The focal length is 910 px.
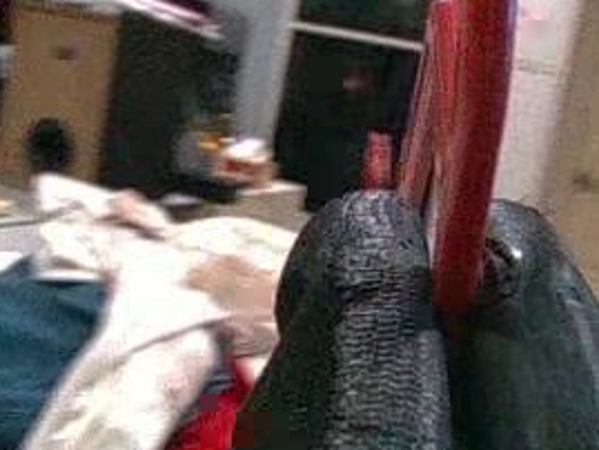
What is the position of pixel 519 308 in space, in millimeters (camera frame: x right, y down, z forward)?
(17, 6, 71)

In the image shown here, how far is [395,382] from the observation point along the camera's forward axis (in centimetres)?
6.5

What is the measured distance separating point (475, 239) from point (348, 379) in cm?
1.6

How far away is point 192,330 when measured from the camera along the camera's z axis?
2.264 ft

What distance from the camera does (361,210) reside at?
0.083 m

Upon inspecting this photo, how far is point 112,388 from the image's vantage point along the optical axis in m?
0.625

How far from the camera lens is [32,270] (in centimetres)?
75.8

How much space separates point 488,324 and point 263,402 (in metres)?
0.019

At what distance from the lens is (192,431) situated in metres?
0.674

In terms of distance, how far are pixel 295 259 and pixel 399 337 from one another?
0.019 m

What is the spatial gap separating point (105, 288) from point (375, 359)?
2.270ft

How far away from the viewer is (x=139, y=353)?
649 millimetres

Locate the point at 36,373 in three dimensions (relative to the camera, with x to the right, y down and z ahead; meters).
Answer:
(-0.186, 0.105, 0.668)

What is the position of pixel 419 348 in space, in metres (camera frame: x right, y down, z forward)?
(0.009, 0.009, 0.068)

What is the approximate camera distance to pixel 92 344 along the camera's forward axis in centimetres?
65.0

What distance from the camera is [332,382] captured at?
0.066m
